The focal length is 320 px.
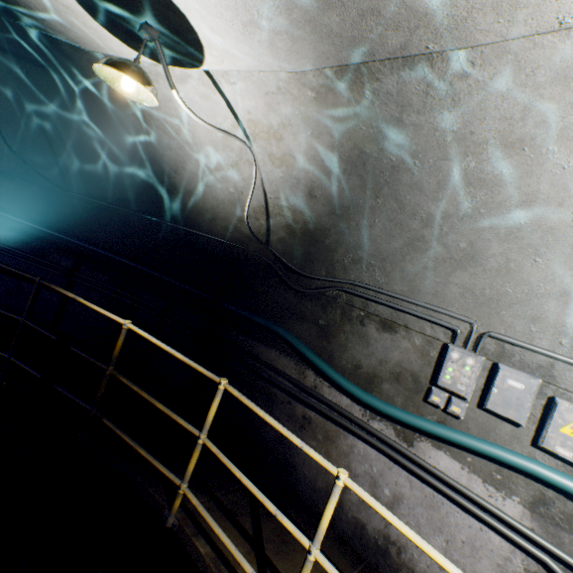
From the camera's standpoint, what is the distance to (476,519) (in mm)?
2675

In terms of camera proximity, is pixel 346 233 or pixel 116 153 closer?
pixel 346 233

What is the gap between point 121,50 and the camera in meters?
3.01

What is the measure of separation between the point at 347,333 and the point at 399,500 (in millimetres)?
1651

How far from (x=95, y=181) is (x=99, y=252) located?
1073 millimetres

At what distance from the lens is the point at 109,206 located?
195 inches

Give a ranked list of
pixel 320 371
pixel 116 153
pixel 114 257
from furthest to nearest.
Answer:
1. pixel 114 257
2. pixel 116 153
3. pixel 320 371

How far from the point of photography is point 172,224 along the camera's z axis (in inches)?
181

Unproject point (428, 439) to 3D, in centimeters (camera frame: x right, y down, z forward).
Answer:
(134, 144, 301)

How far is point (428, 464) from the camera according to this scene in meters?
2.89

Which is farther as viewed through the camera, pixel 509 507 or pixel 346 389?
pixel 346 389

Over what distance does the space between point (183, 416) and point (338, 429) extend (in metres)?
2.16

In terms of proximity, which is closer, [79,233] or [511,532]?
[511,532]

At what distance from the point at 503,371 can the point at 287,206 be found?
2662 millimetres

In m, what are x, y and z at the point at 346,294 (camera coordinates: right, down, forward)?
(0.70, 0.09, 3.66)

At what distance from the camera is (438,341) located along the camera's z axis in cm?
303

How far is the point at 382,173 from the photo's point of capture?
2815mm

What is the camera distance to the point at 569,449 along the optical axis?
227 centimetres

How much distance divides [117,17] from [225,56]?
0.94m

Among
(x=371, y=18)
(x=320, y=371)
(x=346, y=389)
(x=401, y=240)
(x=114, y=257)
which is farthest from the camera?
(x=114, y=257)

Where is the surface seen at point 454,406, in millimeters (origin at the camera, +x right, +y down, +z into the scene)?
(1487, 1061, 2811)

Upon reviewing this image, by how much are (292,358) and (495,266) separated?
2.42 meters

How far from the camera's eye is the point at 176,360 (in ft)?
15.6
